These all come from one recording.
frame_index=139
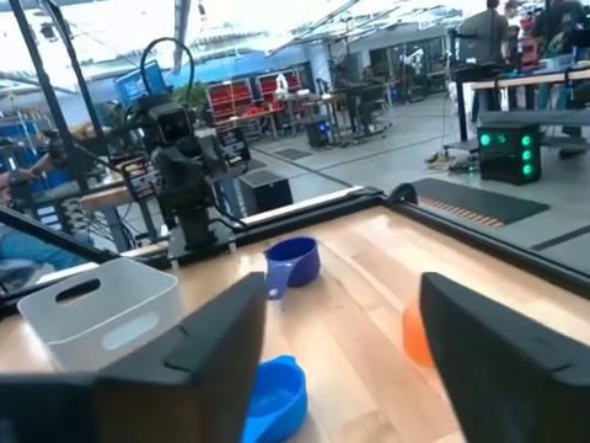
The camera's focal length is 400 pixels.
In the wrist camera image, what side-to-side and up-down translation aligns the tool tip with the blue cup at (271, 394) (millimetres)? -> 45 mm to the left / 204 mm down
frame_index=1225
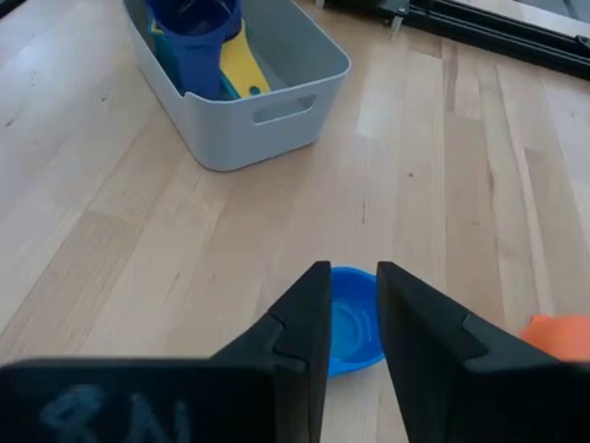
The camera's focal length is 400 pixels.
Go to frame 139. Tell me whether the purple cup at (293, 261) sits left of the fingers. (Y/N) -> Y
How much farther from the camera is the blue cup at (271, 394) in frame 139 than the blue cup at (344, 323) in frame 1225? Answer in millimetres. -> 76 mm
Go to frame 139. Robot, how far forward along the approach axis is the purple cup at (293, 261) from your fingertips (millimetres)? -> ~373 mm
